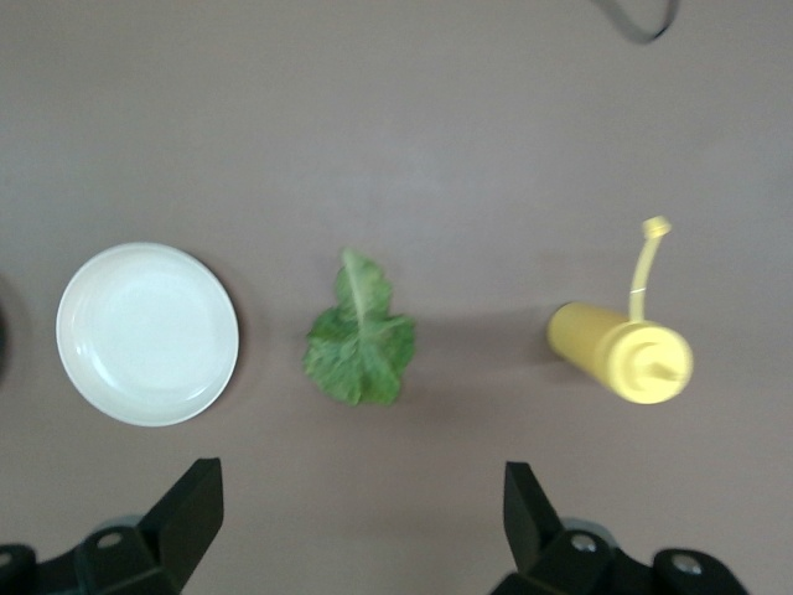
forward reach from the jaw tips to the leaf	0.347 m.
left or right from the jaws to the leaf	Left.
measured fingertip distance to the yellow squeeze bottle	0.267 m.
